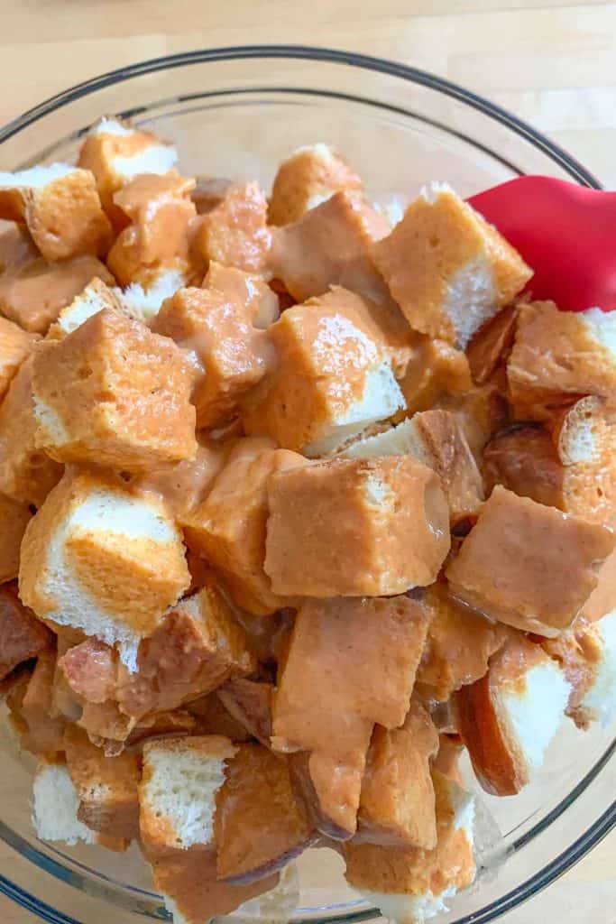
Input: Would you mind estimating how wide the white bread cube @ [103, 562] is?
Output: 3.4 cm
Input: What width must the gripper clear to close on the bread cube @ [344, 695]?
Output: 2.8 cm
Input: How long is the bread cube @ [344, 695], as best you can tell?
Output: 4.8 cm
